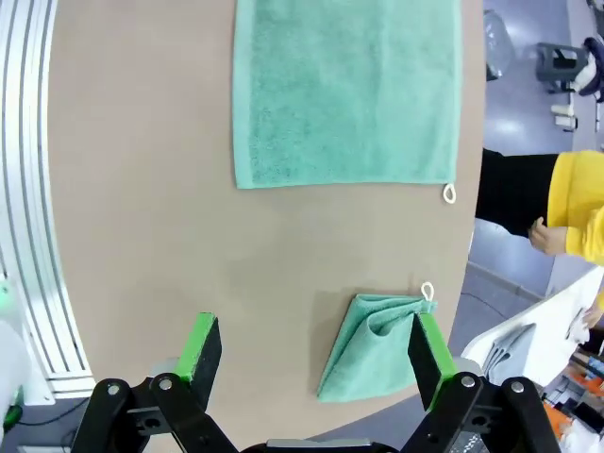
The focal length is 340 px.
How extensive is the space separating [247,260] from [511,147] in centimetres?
229.4

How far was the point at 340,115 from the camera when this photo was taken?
0.378 m

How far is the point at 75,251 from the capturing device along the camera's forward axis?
11.53 inches

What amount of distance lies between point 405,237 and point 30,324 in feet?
1.923

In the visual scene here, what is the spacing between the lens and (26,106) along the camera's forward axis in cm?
32.4

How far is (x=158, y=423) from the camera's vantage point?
0.087 meters

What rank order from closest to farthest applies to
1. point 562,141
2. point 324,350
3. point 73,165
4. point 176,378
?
point 176,378
point 73,165
point 324,350
point 562,141

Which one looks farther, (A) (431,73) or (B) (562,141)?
(B) (562,141)

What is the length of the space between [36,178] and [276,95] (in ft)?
1.114

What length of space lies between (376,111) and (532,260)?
116.02 inches

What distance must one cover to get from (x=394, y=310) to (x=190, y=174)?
13.04 inches

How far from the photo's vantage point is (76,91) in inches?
10.02

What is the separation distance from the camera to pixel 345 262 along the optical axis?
437mm

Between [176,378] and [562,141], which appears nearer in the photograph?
[176,378]

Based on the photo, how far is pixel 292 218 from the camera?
0.388 m

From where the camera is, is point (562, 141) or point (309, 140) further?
point (562, 141)

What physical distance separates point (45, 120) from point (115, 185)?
0.101m

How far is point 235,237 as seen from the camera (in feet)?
1.195

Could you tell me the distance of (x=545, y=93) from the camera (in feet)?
6.883

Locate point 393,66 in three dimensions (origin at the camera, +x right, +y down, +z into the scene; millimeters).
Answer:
(114, -211, 390)

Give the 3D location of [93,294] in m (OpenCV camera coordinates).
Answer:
(-0.222, 0.066, 0.311)

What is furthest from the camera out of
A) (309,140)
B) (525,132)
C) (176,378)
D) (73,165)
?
(525,132)

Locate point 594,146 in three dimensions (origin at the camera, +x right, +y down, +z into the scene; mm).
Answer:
(2849, -839, 2398)
